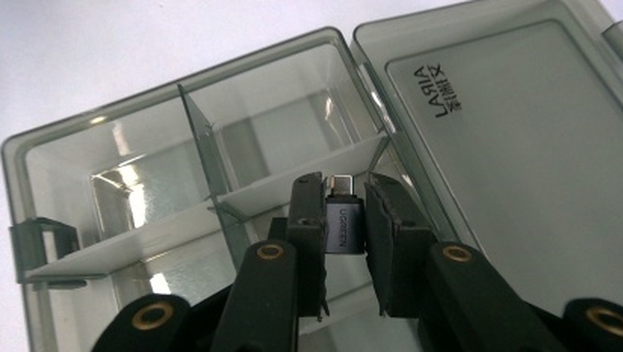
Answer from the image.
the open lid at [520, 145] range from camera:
15.3 cm
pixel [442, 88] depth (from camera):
15.0 cm
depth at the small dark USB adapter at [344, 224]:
9.1 cm
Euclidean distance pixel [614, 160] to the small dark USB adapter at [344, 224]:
14.6 cm
